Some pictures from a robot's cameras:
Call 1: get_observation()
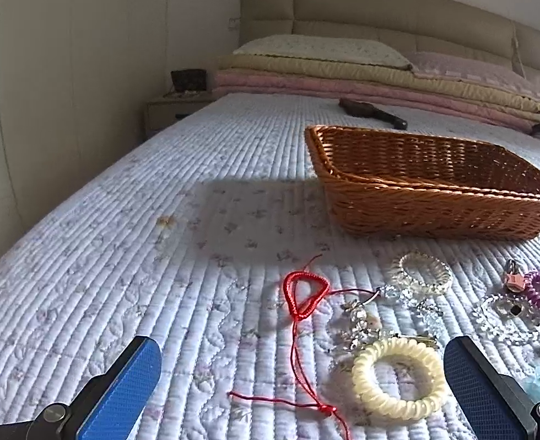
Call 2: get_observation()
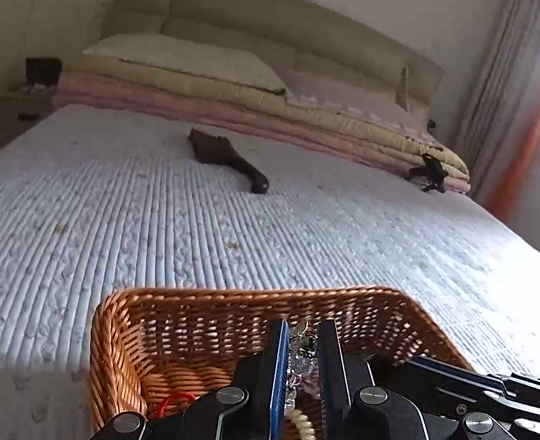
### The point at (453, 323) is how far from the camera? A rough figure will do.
42 centimeters

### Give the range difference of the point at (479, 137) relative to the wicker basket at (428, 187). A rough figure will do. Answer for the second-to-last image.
57 centimeters

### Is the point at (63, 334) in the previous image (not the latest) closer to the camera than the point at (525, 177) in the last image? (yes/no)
Yes

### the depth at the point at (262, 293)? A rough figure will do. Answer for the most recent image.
26 centimeters

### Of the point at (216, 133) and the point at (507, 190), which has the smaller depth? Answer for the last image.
The point at (216, 133)

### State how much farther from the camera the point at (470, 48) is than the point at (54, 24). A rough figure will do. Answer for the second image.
57 centimeters

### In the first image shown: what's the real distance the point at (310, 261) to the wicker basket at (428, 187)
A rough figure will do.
11 centimeters

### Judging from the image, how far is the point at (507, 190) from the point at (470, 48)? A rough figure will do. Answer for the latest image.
104 centimeters

